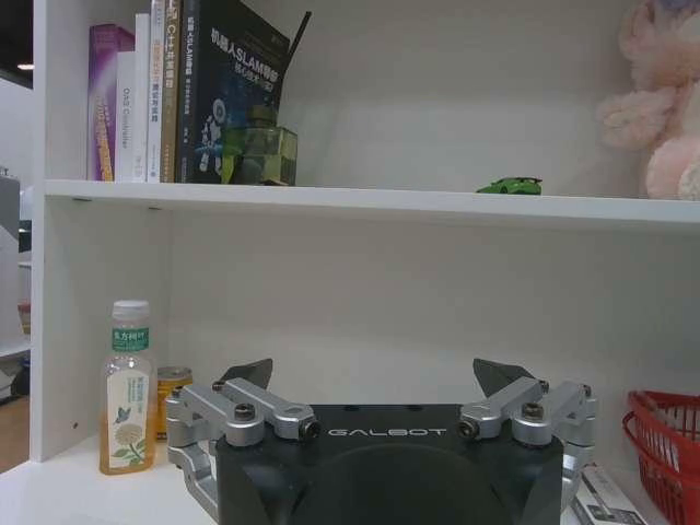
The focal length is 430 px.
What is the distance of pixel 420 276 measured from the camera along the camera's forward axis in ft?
2.108

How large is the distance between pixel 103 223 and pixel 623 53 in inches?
27.52

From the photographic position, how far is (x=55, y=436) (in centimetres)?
53.6

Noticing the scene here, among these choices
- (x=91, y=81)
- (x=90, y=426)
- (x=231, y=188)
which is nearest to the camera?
(x=231, y=188)

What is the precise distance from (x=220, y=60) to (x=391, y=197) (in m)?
0.314

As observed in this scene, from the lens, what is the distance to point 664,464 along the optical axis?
1.516ft

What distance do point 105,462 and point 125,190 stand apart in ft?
1.043

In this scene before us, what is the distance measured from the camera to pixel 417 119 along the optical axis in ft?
2.076

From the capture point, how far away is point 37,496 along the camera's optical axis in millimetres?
460

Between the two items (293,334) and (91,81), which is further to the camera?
(293,334)

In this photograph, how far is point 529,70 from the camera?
593 millimetres

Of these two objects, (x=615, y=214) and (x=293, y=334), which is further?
(x=293, y=334)

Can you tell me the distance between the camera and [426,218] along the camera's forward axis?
51.1 cm

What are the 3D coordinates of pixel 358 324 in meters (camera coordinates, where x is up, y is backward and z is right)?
(-0.088, -0.668, 0.011)

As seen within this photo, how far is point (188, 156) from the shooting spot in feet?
1.688

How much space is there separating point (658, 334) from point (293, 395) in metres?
0.537

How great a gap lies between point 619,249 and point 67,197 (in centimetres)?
72.1

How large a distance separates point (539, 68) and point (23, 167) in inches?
164.47

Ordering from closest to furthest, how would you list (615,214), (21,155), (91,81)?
(615,214), (91,81), (21,155)

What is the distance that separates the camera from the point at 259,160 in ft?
1.829

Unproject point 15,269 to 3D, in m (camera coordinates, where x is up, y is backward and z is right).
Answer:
(-0.013, -2.421, -1.902)

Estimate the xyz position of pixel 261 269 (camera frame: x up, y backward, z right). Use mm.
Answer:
(-4, -699, -144)
